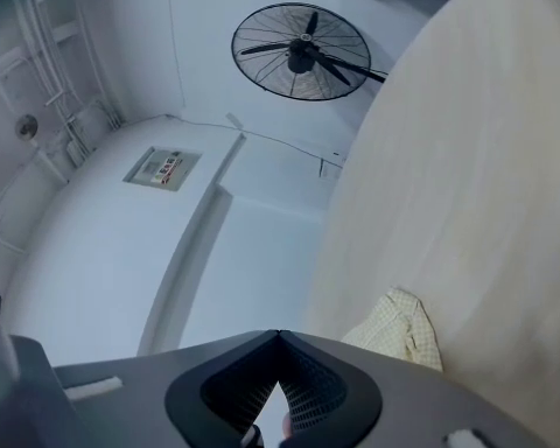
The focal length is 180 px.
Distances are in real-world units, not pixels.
What's the distance between the point at (272,169) and the point at (296,172)? Say it as you would aloud. twenty centimetres
Please tell me the depth of the point at (124,222) as seen from the camera. Say it as you would aloud. ninety-six centimetres
Compute the depth of the point at (153,284) in camera coordinates. Say it as you would aloud. eighty centimetres
Range to the point at (272,169)? Say it as you would aloud. one hundred forty-two centimetres
Work out how far the point at (285,121) is from the camera's viewpoint. Say it as you would aloud. one hundred forty-five centimetres
